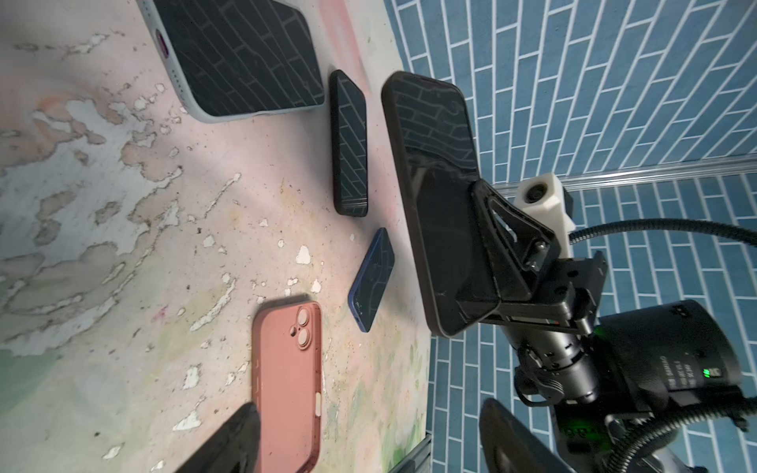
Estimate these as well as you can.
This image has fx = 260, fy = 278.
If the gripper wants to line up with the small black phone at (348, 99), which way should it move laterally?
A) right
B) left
B)
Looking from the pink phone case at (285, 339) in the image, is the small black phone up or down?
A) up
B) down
A)
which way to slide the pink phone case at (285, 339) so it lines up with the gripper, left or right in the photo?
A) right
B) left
A)
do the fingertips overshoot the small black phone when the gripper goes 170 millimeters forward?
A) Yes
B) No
B)
